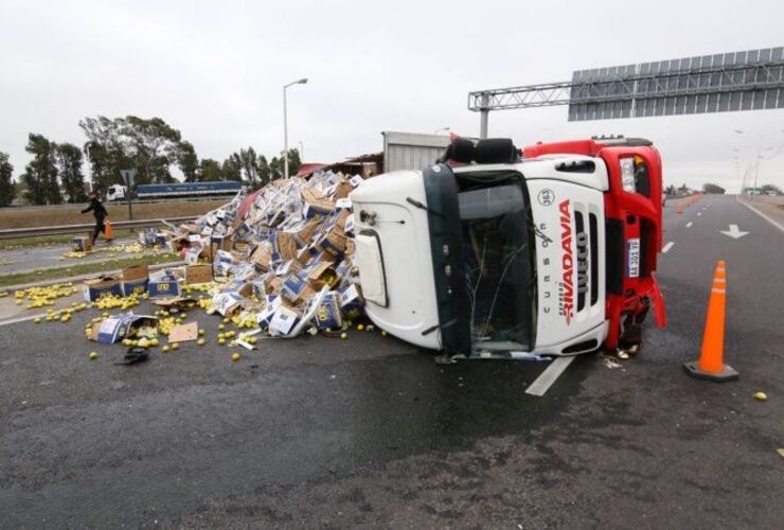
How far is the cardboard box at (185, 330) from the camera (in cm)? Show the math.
Edge pixels: (168, 335), (198, 330)
True size ≈ 36.6 cm
Apparent size = sqrt((198 - 168)^2 + (335 - 330)^2) = 30 px
Focal length ≈ 450 px
Distance from the camera = focal length * true size / apparent size = 450 * 36.6 / 30 = 549.0 cm
